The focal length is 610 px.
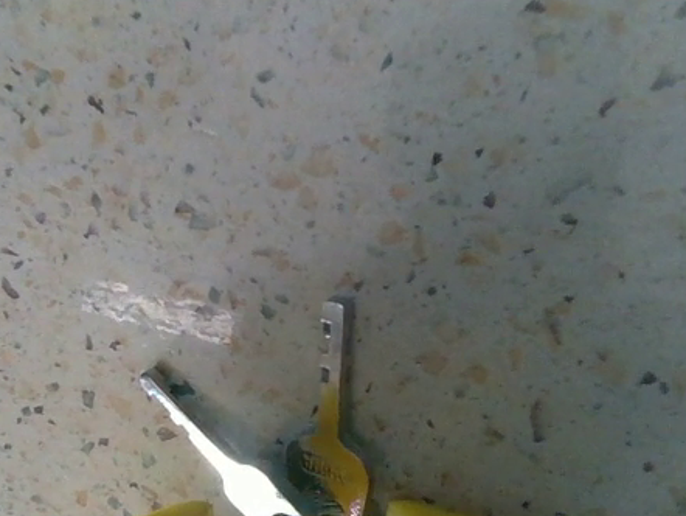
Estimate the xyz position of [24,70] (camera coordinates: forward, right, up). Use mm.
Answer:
(88, -47, 28)

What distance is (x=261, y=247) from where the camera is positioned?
8.7 cm

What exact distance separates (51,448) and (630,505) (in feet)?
0.311

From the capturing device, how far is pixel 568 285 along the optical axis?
79mm

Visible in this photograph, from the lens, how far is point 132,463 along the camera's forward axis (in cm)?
10.1

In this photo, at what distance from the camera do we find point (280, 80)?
8.1 cm

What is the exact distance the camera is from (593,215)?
0.077m

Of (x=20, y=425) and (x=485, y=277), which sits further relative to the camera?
(x=20, y=425)

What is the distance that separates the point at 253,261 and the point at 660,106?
54 millimetres

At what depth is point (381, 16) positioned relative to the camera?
0.077 meters

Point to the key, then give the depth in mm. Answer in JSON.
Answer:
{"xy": [331, 386], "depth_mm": 89}

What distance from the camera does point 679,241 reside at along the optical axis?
0.076m

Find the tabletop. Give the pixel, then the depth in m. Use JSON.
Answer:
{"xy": [489, 160], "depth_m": 0.078}

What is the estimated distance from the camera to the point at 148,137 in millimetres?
87

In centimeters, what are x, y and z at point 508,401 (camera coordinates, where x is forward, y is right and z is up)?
(8.4, 2.3, -2.0)

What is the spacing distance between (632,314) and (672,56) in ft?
0.098
